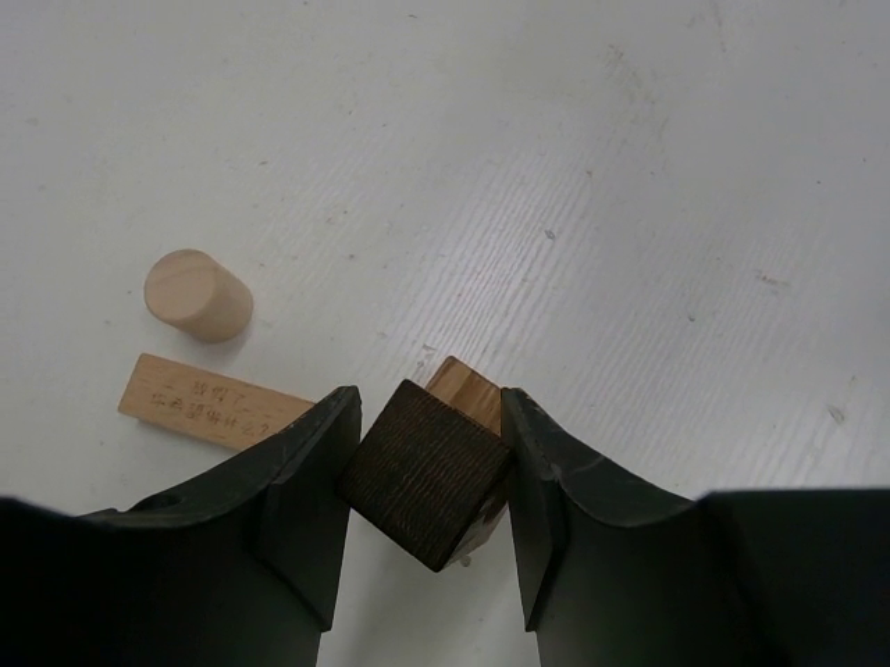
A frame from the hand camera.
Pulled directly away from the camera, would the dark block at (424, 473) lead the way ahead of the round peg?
no
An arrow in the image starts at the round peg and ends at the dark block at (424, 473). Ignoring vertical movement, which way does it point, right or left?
right
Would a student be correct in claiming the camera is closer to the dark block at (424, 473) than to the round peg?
yes
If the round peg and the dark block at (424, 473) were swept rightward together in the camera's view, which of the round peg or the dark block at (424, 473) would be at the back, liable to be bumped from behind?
the round peg
